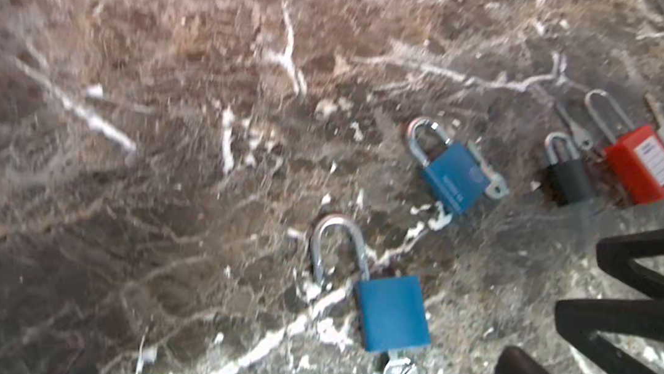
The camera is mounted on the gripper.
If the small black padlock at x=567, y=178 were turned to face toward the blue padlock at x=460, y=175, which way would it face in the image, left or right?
left

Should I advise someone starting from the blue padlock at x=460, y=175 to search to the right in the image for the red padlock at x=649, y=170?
yes

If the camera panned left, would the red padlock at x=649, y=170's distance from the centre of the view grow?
yes

